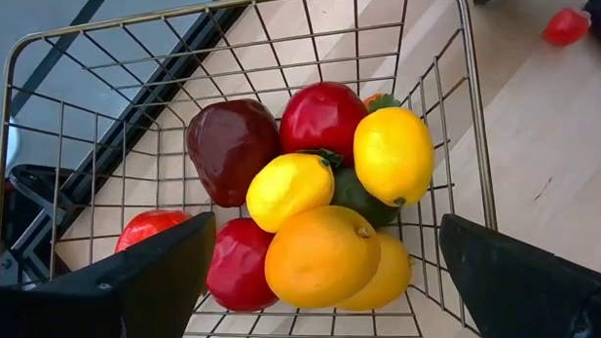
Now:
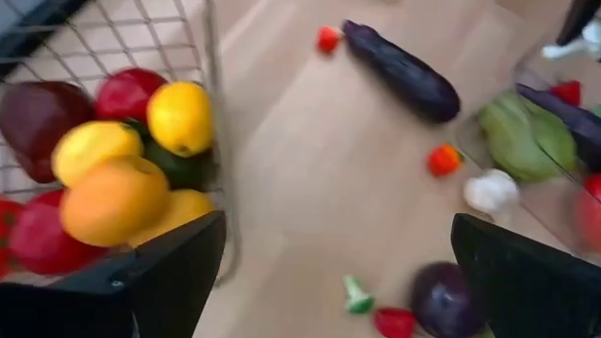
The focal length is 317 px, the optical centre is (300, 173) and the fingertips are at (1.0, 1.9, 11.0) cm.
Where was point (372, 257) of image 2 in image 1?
out of view
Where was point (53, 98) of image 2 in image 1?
[241, 123]
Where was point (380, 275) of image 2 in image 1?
out of view
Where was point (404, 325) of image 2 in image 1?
out of view
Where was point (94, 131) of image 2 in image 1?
[293, 172]
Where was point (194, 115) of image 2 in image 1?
[418, 159]
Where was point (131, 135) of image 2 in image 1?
[330, 174]
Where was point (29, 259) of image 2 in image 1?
[221, 294]
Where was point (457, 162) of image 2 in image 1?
out of view
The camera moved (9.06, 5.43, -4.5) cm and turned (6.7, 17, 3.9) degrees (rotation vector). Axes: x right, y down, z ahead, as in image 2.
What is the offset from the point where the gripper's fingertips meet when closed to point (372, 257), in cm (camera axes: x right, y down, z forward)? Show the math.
Match in image 1: out of view, so can't triangulate
Estimated depth ≈ 31.4 cm
Right of the camera = (x − centre x) × depth / focal length = (372 − 300) × 31.4 / 317 = 7.1 cm
Down from the camera = (y − centre y) × depth / focal length = (257 − 173) × 31.4 / 317 = 8.3 cm
From the fingertips = (right, down, depth) − fingertips = (7.1, 8.3, 31.4) − (1.0, 1.9, 11.0) = (6.1, 6.4, 20.4) cm
Between the fingers? no
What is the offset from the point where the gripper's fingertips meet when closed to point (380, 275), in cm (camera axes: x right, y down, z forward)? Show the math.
Match in image 1: out of view, so can't triangulate
Estimated depth ≈ 31.1 cm
Right of the camera = (x − centre x) × depth / focal length = (380 − 300) × 31.1 / 317 = 7.8 cm
Down from the camera = (y − centre y) × depth / focal length = (275 − 173) × 31.1 / 317 = 10.0 cm
From the fingertips = (right, down, depth) − fingertips = (7.8, 10.0, 31.1) − (1.0, 1.9, 11.0) = (6.8, 8.1, 20.1) cm
Between the fingers? no
